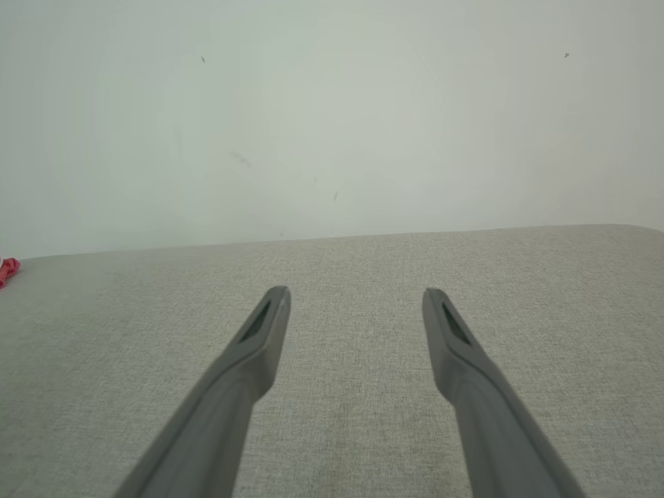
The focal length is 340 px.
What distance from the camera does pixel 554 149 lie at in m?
0.533

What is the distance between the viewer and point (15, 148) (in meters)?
0.689

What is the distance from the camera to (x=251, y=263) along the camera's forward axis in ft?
1.307

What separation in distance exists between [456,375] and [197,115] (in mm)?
637

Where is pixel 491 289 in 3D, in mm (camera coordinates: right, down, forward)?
(140, 36, 292)

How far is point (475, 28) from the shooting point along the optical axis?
18.65 inches

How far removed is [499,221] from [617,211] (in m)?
0.207

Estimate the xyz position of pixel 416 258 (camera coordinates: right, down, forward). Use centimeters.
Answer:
(8.9, 1.0, 35.7)

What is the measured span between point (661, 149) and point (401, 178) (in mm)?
431

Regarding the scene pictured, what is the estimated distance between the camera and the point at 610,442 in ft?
0.549

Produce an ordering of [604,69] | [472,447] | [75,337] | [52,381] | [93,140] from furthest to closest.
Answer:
1. [93,140]
2. [604,69]
3. [75,337]
4. [52,381]
5. [472,447]

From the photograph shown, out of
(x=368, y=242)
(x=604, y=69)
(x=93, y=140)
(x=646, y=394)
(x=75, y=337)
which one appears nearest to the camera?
(x=646, y=394)

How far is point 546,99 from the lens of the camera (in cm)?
50.1

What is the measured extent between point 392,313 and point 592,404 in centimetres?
14.3

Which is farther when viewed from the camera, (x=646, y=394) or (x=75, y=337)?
(x=75, y=337)

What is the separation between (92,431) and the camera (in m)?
0.221

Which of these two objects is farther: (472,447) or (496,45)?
(496,45)

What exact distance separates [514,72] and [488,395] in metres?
0.572

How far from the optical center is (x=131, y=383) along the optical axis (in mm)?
251

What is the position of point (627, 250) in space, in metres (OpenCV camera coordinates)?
(0.316, 0.002, 0.336)

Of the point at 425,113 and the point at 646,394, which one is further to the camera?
the point at 425,113

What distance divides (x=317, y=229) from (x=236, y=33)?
345 mm

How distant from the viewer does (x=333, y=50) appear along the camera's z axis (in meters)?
0.519
